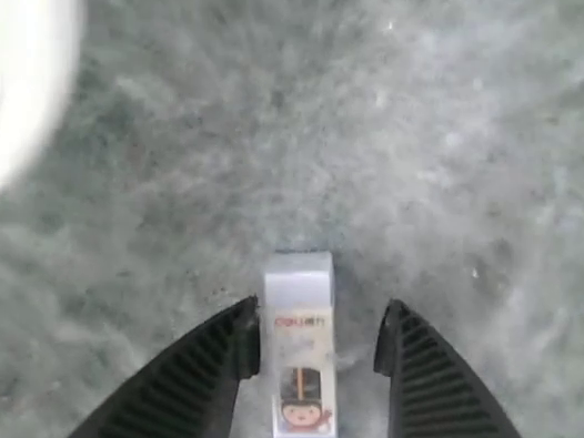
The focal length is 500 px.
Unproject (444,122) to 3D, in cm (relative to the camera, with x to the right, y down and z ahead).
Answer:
(4.2, -2.7, 13.9)

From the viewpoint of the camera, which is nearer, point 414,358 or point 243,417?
point 414,358

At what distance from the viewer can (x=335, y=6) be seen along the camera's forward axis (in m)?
0.14

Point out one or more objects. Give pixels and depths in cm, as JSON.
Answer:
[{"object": "small eraser", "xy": [303, 403], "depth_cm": 13.9}]

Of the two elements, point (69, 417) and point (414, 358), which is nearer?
point (414, 358)

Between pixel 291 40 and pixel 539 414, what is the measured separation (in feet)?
0.44

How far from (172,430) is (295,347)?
0.155ft

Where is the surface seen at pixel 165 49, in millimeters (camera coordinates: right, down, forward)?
(-34, -46, 138)

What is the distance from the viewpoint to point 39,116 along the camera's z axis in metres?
0.14

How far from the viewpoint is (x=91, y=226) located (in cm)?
14.5

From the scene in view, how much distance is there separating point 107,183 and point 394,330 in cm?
8.9

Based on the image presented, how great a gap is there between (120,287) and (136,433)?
0.212ft

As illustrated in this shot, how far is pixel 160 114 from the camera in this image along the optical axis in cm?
14.0

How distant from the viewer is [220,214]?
0.473ft

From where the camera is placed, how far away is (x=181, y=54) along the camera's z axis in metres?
0.14

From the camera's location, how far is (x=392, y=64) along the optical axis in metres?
0.14

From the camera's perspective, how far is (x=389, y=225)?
144 mm
